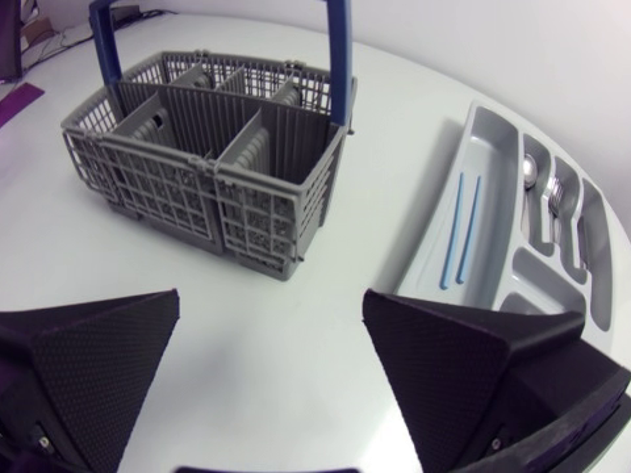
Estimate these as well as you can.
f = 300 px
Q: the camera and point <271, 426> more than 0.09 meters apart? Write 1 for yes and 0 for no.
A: 1
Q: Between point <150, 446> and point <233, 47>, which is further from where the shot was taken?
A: In terms of distance to the camera, between point <233, 47> and point <150, 446> the larger belongs to point <233, 47>.
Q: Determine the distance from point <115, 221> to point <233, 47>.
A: The estimated distance from point <233, 47> to point <115, 221> is 0.471 meters.
